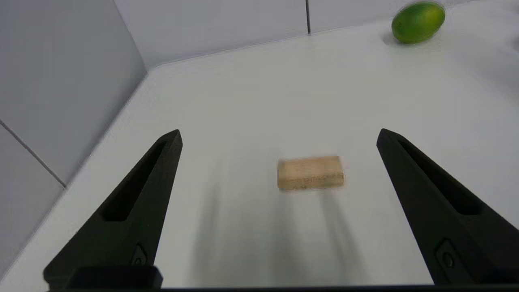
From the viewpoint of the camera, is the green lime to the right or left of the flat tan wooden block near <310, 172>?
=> Right.
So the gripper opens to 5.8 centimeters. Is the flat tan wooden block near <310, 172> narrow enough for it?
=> Yes.
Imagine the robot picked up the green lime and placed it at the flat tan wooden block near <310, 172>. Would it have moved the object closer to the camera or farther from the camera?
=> Closer.
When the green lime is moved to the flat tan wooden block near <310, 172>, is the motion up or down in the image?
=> Down.
